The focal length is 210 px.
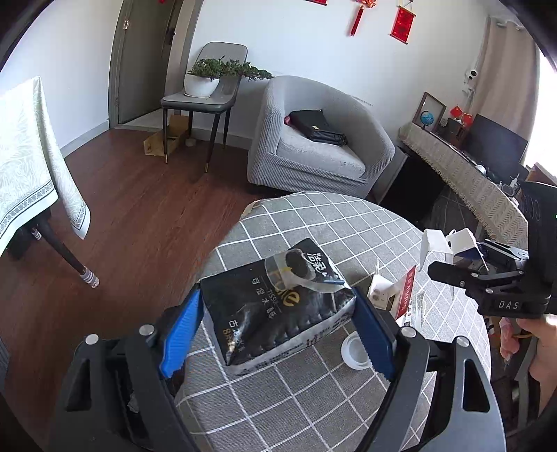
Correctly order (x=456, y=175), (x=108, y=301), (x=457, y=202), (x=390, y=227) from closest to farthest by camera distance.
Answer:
(x=390, y=227), (x=108, y=301), (x=456, y=175), (x=457, y=202)

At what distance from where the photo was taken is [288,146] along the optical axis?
929 millimetres

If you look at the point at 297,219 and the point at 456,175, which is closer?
the point at 297,219

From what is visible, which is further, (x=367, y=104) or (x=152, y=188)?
(x=367, y=104)

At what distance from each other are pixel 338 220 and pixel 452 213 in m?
1.507

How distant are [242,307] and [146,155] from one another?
1562 millimetres

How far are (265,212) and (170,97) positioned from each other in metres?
1.207

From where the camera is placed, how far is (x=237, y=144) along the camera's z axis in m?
1.552

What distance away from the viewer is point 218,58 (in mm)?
1048

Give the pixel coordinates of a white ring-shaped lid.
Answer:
[355, 349]

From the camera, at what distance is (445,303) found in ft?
0.805

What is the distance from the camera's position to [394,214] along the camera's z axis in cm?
38.8

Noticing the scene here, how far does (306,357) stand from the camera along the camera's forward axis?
6.31 inches

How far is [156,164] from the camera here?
1.188m

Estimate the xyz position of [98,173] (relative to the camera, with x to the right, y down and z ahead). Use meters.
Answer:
(-1.151, -0.367, 0.986)

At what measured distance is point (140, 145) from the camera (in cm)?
131.5

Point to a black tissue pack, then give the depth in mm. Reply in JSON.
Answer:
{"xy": [275, 306], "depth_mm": 97}

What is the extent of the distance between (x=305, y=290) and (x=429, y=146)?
4.806ft

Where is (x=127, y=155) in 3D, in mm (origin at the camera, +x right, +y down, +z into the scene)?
(-1067, -536, 1190)
